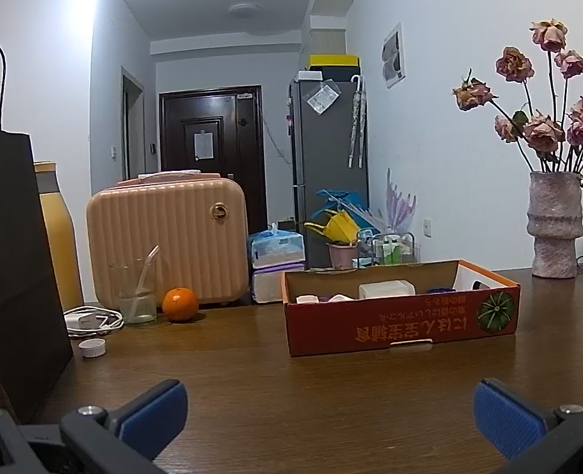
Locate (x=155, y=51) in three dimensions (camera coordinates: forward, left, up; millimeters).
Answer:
(4640, 1561, 2099)

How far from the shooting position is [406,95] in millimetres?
2467

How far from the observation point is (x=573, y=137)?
780 millimetres

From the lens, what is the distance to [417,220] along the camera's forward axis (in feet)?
8.018

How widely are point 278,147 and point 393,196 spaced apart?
2.561 meters

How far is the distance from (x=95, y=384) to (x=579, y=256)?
1.190m

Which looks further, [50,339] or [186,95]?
[186,95]

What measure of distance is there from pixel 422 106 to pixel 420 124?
0.106 m

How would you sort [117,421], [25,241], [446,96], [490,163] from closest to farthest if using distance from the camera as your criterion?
[117,421]
[25,241]
[490,163]
[446,96]

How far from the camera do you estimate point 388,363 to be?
1.715 feet

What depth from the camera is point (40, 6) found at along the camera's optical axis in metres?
2.664

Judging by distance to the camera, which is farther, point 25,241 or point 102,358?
point 102,358

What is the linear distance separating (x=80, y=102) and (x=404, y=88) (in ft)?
6.962

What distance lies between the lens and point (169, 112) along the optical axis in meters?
4.998

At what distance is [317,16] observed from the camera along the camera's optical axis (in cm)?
393.0

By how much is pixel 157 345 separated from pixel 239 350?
0.437 feet

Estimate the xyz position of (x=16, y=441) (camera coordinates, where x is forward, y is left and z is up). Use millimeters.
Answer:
(72, 57, -40)

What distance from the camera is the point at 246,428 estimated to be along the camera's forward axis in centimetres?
39.3

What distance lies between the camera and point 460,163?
1849 millimetres

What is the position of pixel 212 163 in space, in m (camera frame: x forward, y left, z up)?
(5.105, 0.911, 0.843)

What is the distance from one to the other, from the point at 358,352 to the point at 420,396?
145 mm

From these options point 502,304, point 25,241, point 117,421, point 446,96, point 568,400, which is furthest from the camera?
point 446,96

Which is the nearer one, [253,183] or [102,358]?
[102,358]
